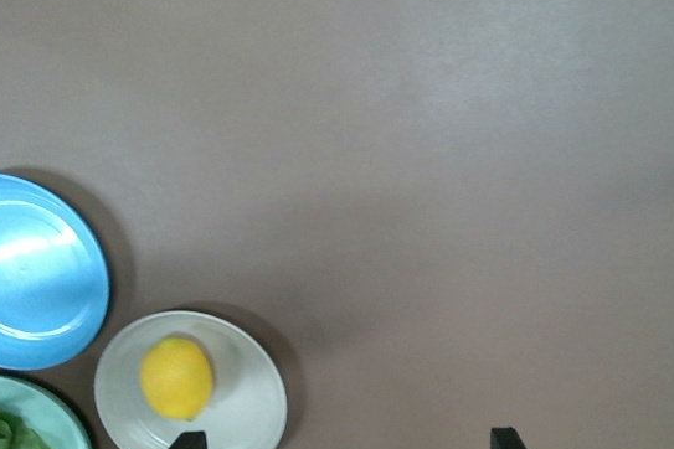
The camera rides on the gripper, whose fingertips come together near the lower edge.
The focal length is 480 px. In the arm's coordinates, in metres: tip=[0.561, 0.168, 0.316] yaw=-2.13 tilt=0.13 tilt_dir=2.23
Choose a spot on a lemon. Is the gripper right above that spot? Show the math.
Lemon: pixel (176, 382)
Spot straight below the gripper: (383, 245)
Offset right in the picture ≈ -0.193 m
Offset up in the picture ≈ -0.120 m
Picture right, in the arm's axes = (cos(yaw), sin(yaw)) = (cos(-2.13), sin(-2.13)) = (-0.531, -0.848)
Picture up, in the arm's axes = (-sin(yaw), cos(yaw)) = (0.848, -0.531)
Move = offset right × picture right + offset up × picture up = -0.193 × (-0.531, -0.848) + (-0.120) × (0.848, -0.531) = (0.001, 0.227) m
Target = tip + move = (0.561, 0.168) + (0.001, 0.227) = (0.562, 0.395) m
Length of the move = √(0.001² + 0.227²) = 0.227 m
Lined up (within 0.02 m)? 0.227 ≥ 0.02, so no
